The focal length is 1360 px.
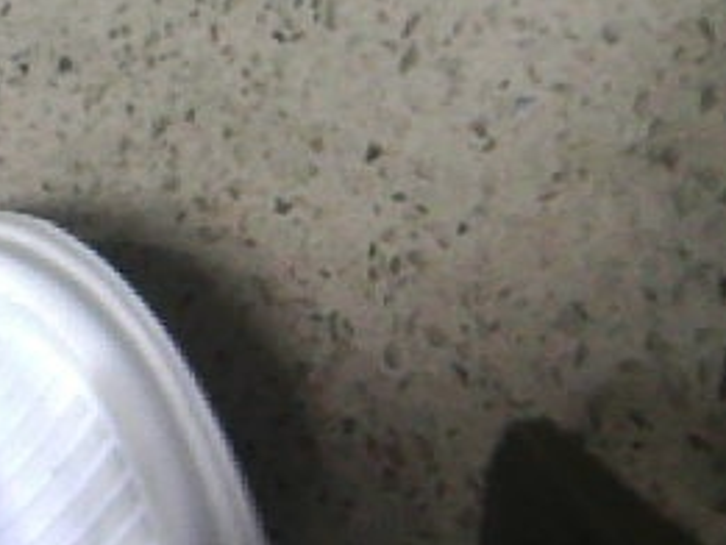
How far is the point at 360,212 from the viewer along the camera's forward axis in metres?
0.165

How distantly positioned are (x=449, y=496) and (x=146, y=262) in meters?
0.053

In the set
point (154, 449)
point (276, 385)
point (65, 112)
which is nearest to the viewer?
point (154, 449)

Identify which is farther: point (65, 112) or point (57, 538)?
point (65, 112)

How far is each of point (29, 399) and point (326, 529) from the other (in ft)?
0.126

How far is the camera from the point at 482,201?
0.515ft

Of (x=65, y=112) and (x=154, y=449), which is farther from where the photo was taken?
(x=65, y=112)

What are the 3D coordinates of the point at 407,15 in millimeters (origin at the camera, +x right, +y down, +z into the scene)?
(5, -31, 165)

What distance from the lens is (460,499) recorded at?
0.154 metres

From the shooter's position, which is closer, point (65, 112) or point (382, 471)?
point (382, 471)

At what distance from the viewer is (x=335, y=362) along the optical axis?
0.164m

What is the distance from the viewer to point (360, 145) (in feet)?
0.545

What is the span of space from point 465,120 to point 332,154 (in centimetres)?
1.8

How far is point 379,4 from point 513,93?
0.022m

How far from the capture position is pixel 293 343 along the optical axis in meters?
0.167

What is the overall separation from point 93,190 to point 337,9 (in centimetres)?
4.4

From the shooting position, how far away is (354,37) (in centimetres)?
16.9

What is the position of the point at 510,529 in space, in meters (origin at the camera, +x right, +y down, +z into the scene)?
(0.011, 0.020, 0.110)

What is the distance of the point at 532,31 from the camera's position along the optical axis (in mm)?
156

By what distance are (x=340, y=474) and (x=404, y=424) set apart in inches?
0.40

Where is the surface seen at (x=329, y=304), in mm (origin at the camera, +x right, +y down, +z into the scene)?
(-4, 4, 166)

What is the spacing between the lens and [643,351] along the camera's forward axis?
0.477 feet

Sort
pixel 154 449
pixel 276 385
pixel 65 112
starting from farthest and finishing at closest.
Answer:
1. pixel 65 112
2. pixel 276 385
3. pixel 154 449
